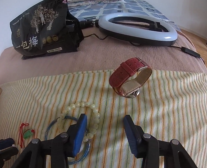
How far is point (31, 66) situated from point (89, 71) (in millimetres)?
187

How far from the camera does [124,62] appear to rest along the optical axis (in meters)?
0.12

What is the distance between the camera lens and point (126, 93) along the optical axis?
14.1 cm

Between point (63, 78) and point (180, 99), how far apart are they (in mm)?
202

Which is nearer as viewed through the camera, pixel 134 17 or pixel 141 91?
pixel 141 91

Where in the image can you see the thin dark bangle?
[51, 125]

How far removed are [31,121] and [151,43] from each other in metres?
0.29

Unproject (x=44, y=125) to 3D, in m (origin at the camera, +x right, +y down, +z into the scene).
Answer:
(-0.092, 0.064, 0.127)

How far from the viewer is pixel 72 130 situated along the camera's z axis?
0.08m

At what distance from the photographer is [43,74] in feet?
0.65

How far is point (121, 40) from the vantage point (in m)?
0.23

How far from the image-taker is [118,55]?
0.20 m

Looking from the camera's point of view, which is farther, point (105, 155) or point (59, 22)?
point (59, 22)

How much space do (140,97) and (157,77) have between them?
0.05m

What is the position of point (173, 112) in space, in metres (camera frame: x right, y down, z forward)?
(0.101, 0.040, 0.115)

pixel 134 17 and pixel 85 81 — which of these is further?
pixel 134 17

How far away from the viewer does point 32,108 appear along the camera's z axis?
0.481ft

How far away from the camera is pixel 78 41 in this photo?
0.773 ft

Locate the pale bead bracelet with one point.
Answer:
(85, 105)
